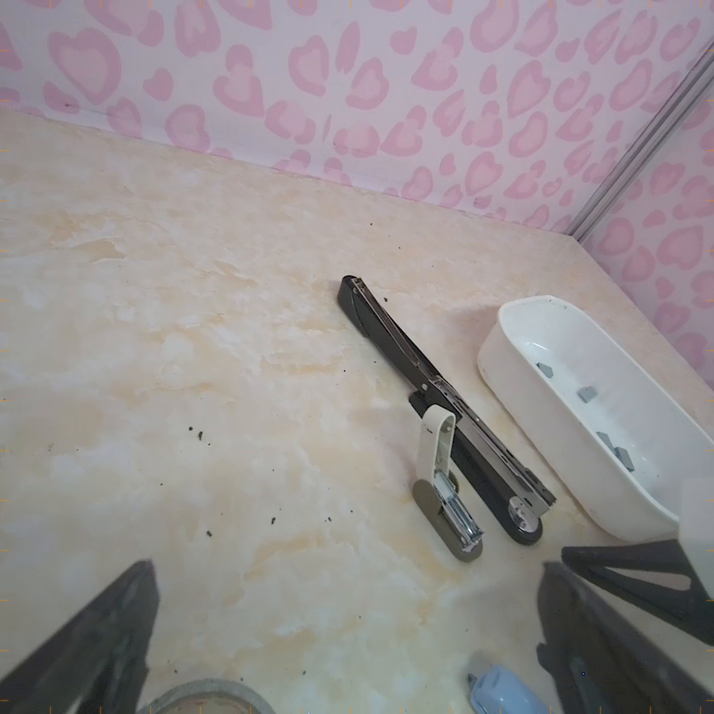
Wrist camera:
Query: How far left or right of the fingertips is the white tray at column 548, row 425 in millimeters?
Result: 198 right
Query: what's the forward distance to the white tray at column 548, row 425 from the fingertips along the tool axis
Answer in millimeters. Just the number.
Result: 246
